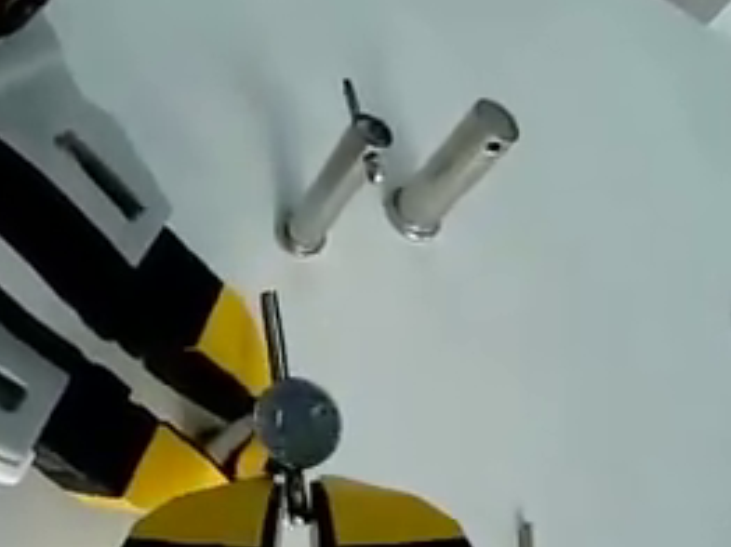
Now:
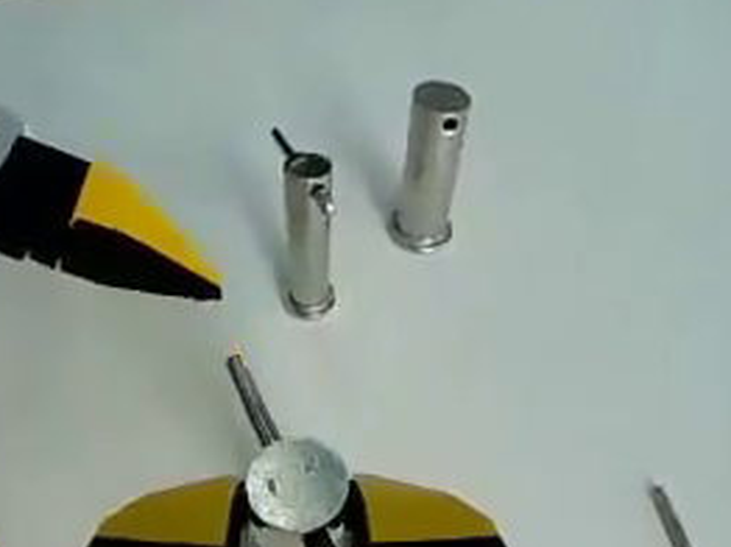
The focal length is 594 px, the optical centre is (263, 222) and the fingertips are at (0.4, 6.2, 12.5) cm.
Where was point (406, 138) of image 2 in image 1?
[445, 137]
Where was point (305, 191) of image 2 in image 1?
[359, 152]
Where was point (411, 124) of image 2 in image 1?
[457, 128]
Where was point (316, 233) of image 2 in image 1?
[343, 190]
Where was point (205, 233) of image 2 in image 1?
[225, 135]
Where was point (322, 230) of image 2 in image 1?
[349, 190]
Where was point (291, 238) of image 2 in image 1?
[317, 185]
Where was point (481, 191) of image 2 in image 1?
[481, 205]
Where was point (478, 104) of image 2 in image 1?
[519, 138]
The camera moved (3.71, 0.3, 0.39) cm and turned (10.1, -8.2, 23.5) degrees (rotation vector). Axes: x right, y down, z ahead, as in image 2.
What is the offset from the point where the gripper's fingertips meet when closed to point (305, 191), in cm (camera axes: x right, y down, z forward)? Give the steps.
Same point in image 1: (359, 152)
Lens distortion: small
With the camera's turn undone = (359, 152) rotated by (-10.1, 8.2, -23.5) degrees = (429, 203)
Disparity in x = 429 - 305 = 124 px
Pixels from centre = 429 - 263 = 166 px
Depth = (focal length · move right - pixels from centre · move ahead) / disparity = (594 · 3.71 - 166 · 0.39) / 124 = (2203.74 - 64.74) / 124 = 2139 / 124 = 17.2 cm
Right of the camera = (x - centre x) · depth / focal length = (305 - 263) · 17.2 / 594 = 1.2 cm
Down from the camera = (y - centre y) · depth / focal length = (191 - 222) · 17.2 / 594 = -0.9 cm
Offset = (right, down, depth) - fingertips = (1.2, -0.9, 17.2) - (0.4, 6.2, 12.5) = (0.8, -7.1, 4.7) cm
Between the fingers? no
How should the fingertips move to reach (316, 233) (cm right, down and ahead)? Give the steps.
Same point in image 1: (343, 190)
Lens distortion: small
With the camera's turn undone = (343, 190) rotated by (-10.1, 8.2, -23.5) degrees = (431, 245)
Disparity in x = 431 - 316 = 115 px
Pixels from centre = 431 - 263 = 168 px
Depth = (focal length · move right - pixels from centre · move ahead) / disparity = (594 · 3.71 - 168 · 0.39) / 115 = (2203.74 - 65.52) / 115 = 2138.22 / 115 = 18.6 cm
Right of the camera = (x - centre x) · depth / focal length = (316 - 263) · 18.6 / 594 = 1.7 cm
Down from the camera = (y - centre y) · depth / focal length = (233 - 222) · 18.6 / 594 = 0.3 cm
Offset = (right, down, depth) - fingertips = (1.7, 0.3, 18.6) - (0.4, 6.2, 12.5) = (1.3, -5.9, 6.1) cm
Between the fingers? no
